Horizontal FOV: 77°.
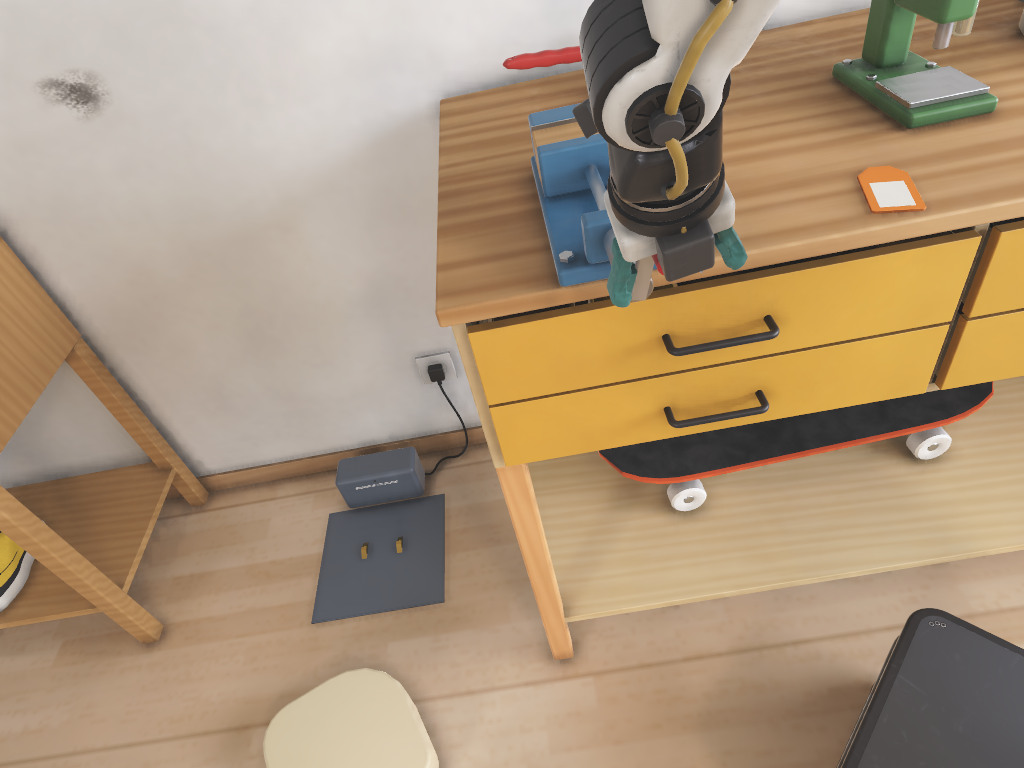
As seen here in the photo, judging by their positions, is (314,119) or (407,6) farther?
(314,119)

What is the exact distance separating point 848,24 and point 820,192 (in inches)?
21.46

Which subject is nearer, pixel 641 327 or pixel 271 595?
pixel 641 327

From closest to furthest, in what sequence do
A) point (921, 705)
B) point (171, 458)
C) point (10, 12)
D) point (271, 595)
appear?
1. point (921, 705)
2. point (10, 12)
3. point (271, 595)
4. point (171, 458)

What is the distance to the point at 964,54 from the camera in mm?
860

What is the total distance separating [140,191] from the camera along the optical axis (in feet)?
3.898

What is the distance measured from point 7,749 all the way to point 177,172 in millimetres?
1228

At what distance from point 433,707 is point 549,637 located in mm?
272

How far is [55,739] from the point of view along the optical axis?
1.316 meters

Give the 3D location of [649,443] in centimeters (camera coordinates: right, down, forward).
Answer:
(27.7, 12.0, 128.7)

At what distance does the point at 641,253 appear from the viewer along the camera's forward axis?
41.3 centimetres

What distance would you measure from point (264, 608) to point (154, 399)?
562 mm

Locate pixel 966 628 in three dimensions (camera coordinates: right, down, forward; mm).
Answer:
(664, 357, 933)

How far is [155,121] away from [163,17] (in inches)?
6.84

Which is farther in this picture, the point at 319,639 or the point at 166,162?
the point at 319,639

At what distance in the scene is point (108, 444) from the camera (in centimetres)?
161.8

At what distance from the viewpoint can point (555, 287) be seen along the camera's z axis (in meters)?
0.636

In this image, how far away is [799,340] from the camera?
2.343ft

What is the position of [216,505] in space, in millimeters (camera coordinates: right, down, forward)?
(-792, 326, 1713)

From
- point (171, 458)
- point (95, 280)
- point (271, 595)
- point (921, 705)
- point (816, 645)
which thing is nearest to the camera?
point (921, 705)

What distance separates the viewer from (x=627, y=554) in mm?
1224

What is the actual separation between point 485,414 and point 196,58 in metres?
0.795

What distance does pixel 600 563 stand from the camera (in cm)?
122.0
